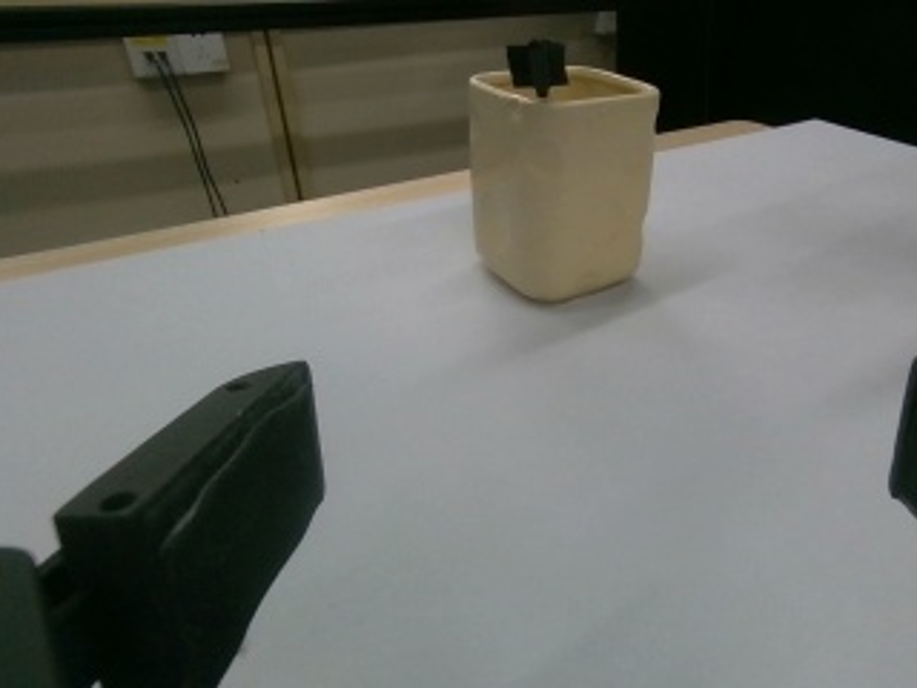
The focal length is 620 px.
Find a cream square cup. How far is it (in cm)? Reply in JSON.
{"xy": [560, 147], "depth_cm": 29.1}
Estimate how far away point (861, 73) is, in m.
1.154
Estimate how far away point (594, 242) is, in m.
0.332
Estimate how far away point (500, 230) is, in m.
0.336
